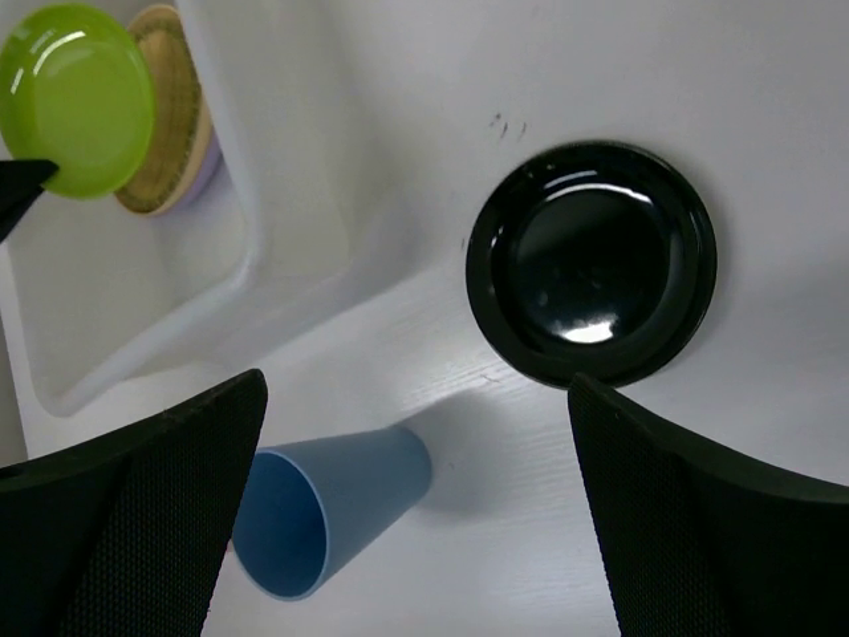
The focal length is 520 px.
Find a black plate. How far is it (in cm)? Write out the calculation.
Position in the image: (590, 259)
Opposite edges: (467, 264), (715, 264)
Size in pixels = 715 − 467 = 248 px
Physical size ≈ 14.8 cm
Depth = focal length × physical size / size in pixels = 520 × 14.8 / 248 = 31.0 cm
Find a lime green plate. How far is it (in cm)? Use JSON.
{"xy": [77, 106], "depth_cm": 43.3}
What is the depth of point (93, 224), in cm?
52.1
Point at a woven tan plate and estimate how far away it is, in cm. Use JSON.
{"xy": [183, 133], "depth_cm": 46.8}
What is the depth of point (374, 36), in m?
0.410
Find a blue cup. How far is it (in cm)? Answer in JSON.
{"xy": [323, 496], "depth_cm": 27.8}
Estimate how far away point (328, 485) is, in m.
0.287
